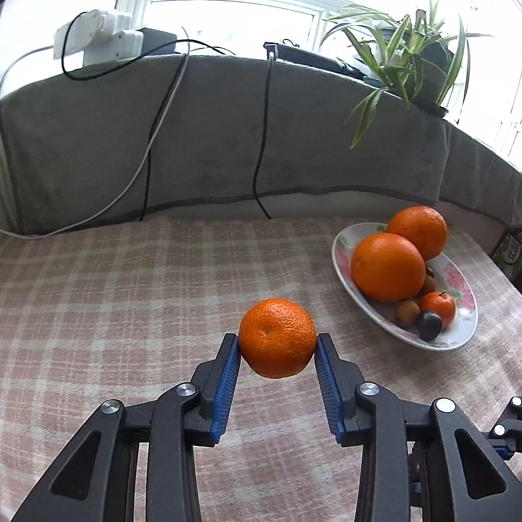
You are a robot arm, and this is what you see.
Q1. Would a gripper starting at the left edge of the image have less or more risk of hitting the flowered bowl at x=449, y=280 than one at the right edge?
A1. less

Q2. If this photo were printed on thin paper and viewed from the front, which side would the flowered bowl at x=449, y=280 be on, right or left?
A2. right

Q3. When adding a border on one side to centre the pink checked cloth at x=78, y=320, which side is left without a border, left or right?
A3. right

